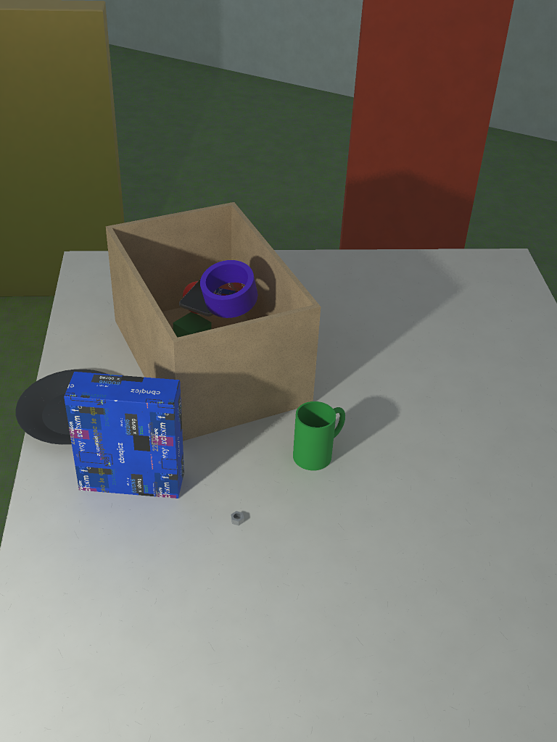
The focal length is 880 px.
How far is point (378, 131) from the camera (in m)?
2.602
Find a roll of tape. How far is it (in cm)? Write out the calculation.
Position in the image: (225, 277)
Edges: (222, 261), (235, 316)
Apparent size = sqrt((235 - 222)^2 + (316 - 261)^2) = 57 px
Real size ≈ 10.6 cm
Depth = focal length * real size / apparent size = 880 * 10.6 / 57 = 163.6 cm
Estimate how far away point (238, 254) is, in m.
1.759
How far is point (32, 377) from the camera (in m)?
3.028
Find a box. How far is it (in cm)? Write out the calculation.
Position in the image: (126, 434)
Edges: (70, 430), (182, 439)
Apparent size = sqrt((182 - 70)^2 + (439 - 430)^2) = 112 px
Real size ≈ 17.2 cm
Depth = focal length * real size / apparent size = 880 * 17.2 / 112 = 135.1 cm
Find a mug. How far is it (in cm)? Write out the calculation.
Position in the image: (315, 440)
Edges: (305, 469), (324, 403)
Apparent size = sqrt((324 - 305)^2 + (469 - 403)^2) = 69 px
Real size ≈ 11.7 cm
Depth = focal length * real size / apparent size = 880 * 11.7 / 69 = 149.2 cm
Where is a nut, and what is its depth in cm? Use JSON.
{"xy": [236, 520], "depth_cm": 138.5}
